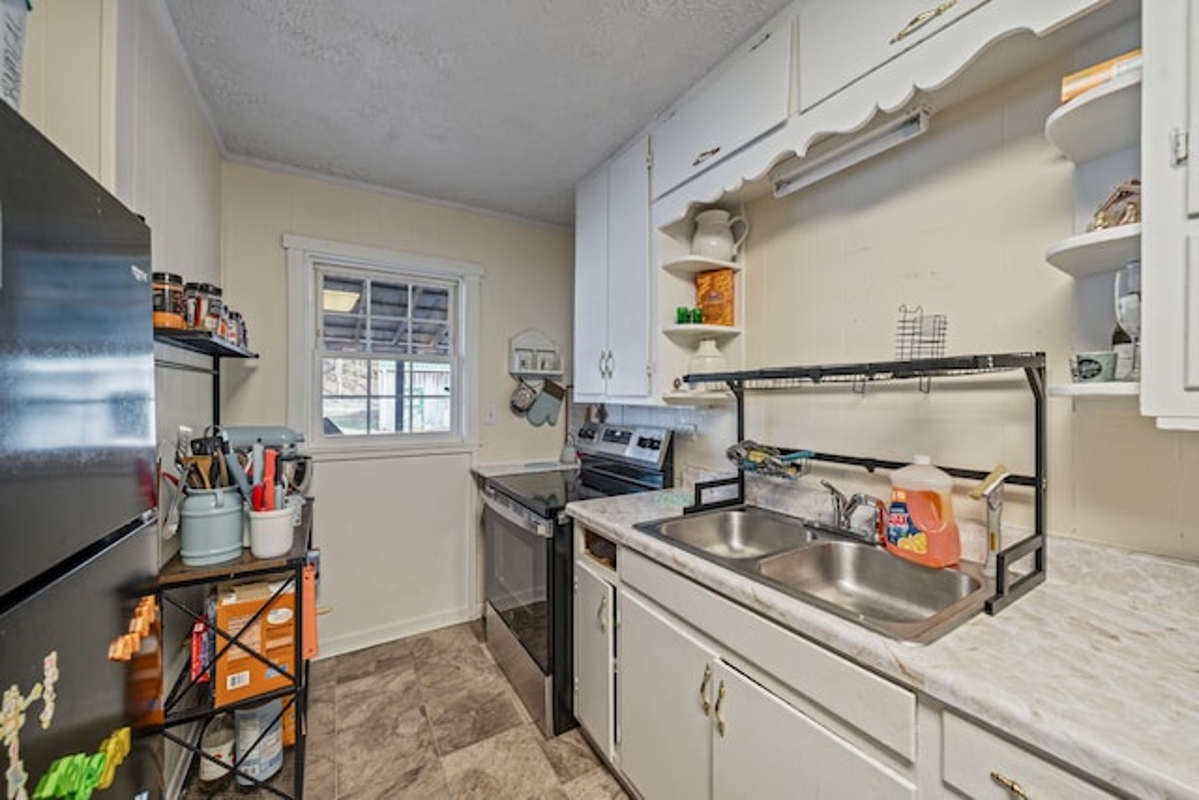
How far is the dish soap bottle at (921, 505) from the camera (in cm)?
120.0
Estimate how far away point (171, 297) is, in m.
1.222
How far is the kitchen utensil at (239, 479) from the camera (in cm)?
140.4
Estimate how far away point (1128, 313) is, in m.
0.871
